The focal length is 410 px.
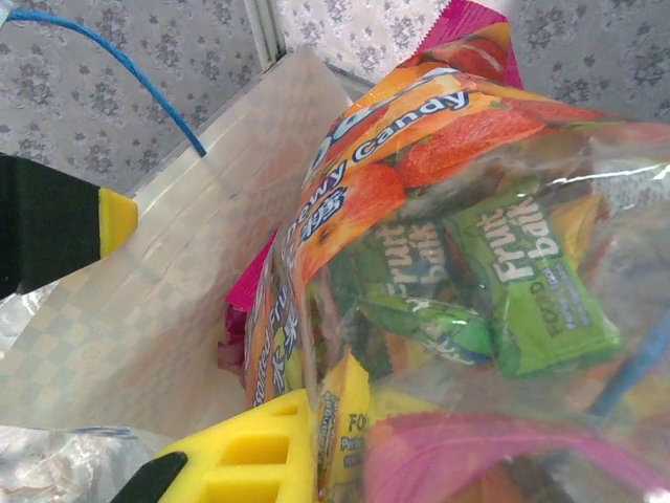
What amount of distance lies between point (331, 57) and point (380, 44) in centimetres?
11.2

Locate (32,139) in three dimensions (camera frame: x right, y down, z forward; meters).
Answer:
(-0.373, -0.138, 0.498)

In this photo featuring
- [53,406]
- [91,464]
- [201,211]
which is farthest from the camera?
[91,464]

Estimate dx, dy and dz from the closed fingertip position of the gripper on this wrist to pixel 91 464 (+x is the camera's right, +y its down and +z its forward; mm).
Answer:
(-258, 188, 331)

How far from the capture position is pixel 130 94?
1.877 feet

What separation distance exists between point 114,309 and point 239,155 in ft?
0.405

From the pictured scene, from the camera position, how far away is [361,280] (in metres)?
0.084

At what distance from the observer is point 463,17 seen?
0.175 meters

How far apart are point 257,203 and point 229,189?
0.087ft

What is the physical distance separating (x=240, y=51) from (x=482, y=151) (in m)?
0.706

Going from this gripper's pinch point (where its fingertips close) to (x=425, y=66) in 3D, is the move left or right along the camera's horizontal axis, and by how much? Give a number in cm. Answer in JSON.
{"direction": "right", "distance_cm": 3.2}

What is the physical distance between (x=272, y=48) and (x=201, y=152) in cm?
55.5

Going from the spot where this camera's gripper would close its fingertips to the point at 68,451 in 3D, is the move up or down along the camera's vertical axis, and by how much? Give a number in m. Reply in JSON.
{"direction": "down", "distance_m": 0.177}

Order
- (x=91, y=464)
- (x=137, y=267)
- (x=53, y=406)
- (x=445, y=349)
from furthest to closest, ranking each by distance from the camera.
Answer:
(x=91, y=464) > (x=137, y=267) > (x=53, y=406) > (x=445, y=349)

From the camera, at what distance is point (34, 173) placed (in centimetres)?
16.9

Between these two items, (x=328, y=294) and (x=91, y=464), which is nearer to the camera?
(x=328, y=294)

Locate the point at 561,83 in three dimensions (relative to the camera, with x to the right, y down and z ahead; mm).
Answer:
(265, -198, 477)

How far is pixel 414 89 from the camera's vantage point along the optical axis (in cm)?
13.4

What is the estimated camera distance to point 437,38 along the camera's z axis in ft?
0.565

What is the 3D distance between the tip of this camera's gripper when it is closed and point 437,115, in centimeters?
8.2

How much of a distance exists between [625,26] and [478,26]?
0.341 meters

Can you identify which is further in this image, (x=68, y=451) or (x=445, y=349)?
(x=68, y=451)

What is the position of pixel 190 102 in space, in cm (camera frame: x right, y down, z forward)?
(-23.9, -24.4, 66.3)

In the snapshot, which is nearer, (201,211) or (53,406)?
(53,406)

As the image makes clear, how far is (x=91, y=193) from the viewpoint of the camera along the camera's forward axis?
191mm

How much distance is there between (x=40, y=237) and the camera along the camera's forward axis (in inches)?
6.90

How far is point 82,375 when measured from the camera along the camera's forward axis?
0.221 m
